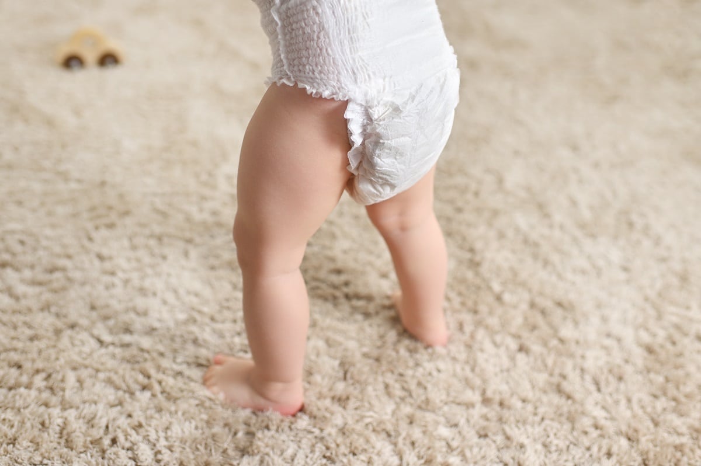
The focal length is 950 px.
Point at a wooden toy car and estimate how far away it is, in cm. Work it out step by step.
Location: (88, 49)
Edge pixels: (57, 51), (120, 49)
Apparent size = √((120 − 57)² + (51 − 49)²) = 63 px
True size ≈ 9.5 cm
Distance = focal length × true size / apparent size = 950 × 9.5 / 63 = 143.3 cm
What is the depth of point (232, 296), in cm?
101.7
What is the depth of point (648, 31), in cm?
162.4
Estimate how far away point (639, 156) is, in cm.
127.9
